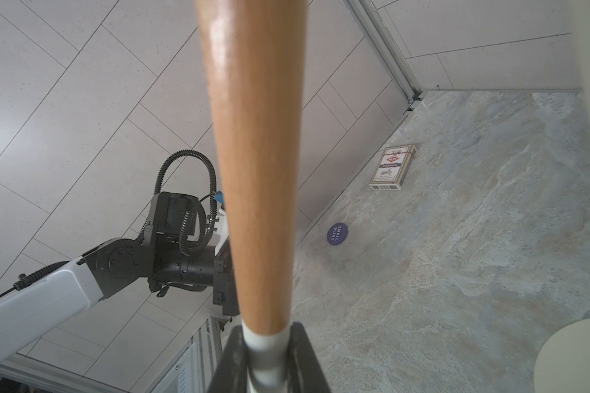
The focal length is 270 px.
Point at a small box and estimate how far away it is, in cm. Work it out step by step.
Location: (393, 167)
Endpoints: (384, 189), (401, 145)
Span in pixels = sqrt((401 - 384)^2 + (189 - 145)^2) = 47 px
True span ≈ 9.5 cm
Distance from the camera = focal length * true span / span in pixels = 270 * 9.5 / 47 = 54.6 cm
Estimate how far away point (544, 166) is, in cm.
35.0
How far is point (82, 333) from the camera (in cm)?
62.6
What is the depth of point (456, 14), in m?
0.427
